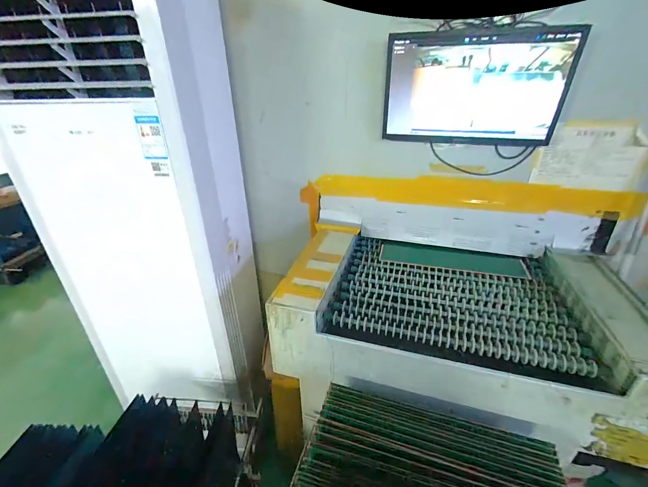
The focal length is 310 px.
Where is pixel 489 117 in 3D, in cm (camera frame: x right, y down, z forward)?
(55.1, -42.2, 102.5)

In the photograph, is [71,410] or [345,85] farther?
[71,410]

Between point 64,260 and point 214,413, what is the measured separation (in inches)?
29.51

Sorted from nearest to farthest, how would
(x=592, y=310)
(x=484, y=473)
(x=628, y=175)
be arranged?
1. (x=484, y=473)
2. (x=592, y=310)
3. (x=628, y=175)

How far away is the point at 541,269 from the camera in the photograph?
46.55 inches

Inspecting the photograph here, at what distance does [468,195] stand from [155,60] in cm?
112.0

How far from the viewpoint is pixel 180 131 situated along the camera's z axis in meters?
0.824

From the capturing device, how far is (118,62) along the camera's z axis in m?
0.817

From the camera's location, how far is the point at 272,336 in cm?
89.7

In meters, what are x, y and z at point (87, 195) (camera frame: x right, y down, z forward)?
(-0.794, -0.160, 1.030)

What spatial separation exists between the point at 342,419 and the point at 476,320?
1.598ft

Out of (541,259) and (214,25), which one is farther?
(541,259)

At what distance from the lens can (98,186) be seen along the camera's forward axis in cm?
103.3

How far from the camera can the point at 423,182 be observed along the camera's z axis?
1.219 metres

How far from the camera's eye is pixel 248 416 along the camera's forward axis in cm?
109.6

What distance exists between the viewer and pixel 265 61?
1.178m

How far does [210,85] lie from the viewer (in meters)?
0.937

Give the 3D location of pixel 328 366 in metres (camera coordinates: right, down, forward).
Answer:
(0.015, 0.364, 0.909)

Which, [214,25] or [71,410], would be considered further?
[71,410]

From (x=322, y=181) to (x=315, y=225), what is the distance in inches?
7.53

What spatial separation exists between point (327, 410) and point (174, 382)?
3.381 ft

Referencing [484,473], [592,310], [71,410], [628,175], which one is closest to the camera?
[484,473]

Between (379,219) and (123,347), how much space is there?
1242 millimetres
